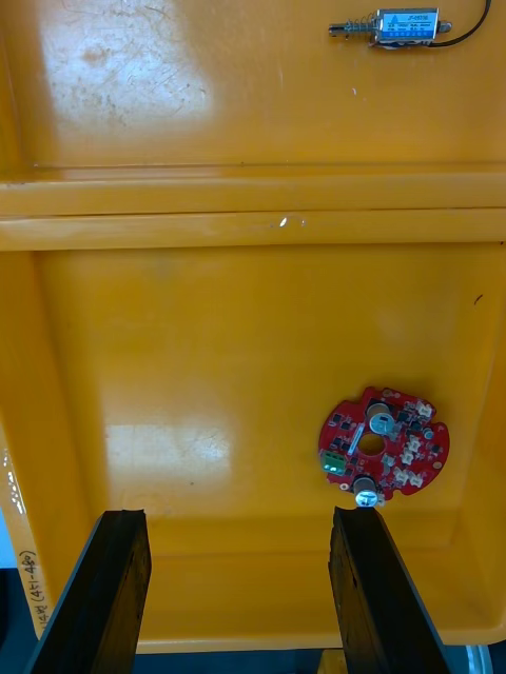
Query: How far from the camera would you say the surface at x=436, y=50 is, in millimetres? Roughly is fine. Reply in plain English.
Result: Around 218 millimetres.
Query: From this vantage point, how far off is the surface at x=195, y=306, in millimetres? Roughly is fine. Reply in plain English.
Result: 267 millimetres from the camera.
Query: What's the distance to the surface at x=414, y=214 from the camera position, in millimetres? Roughly is fine. Reply in plain English.
Result: Depth: 185 millimetres.
Query: Given 120 millimetres, is the surface at x=484, y=374 nearer the camera than that? (Y/N)
Result: N
